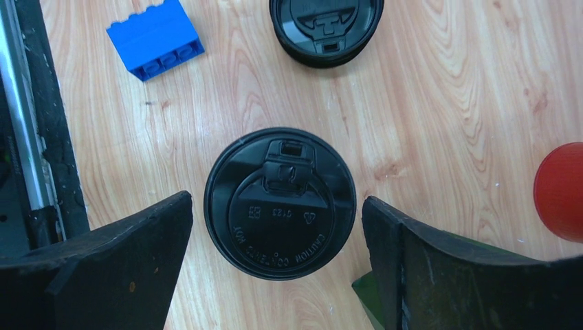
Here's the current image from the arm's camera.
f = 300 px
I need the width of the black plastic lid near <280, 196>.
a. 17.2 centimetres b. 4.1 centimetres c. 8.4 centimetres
c

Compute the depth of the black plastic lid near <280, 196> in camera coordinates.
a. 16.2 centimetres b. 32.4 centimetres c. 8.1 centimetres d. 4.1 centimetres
a

